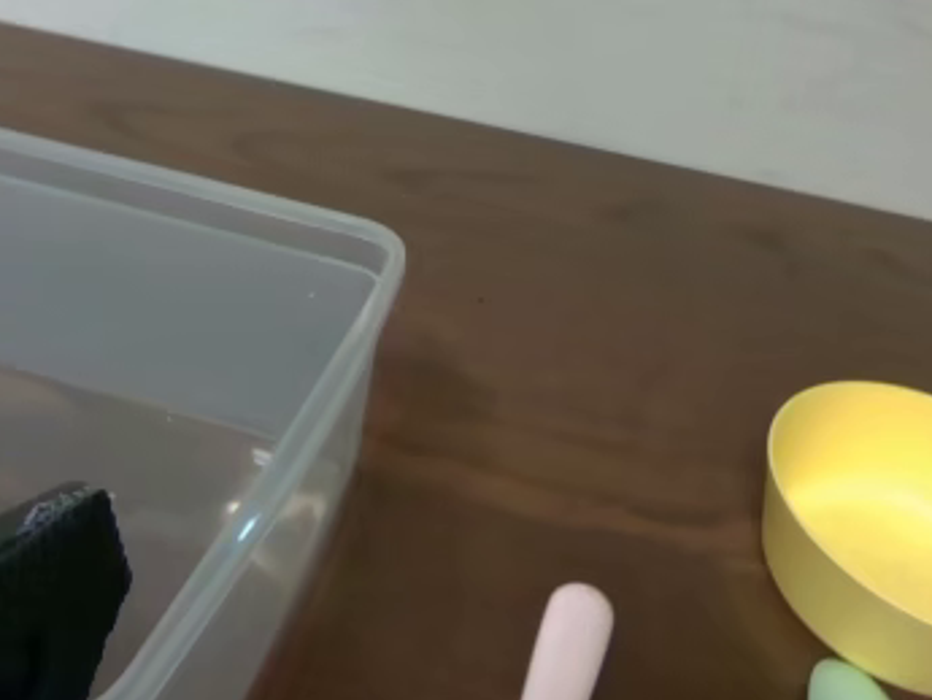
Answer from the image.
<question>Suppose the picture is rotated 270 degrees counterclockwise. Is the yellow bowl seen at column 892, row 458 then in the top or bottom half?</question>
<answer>bottom</answer>
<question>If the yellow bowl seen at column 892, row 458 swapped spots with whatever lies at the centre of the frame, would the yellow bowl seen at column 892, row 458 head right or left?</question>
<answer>left</answer>
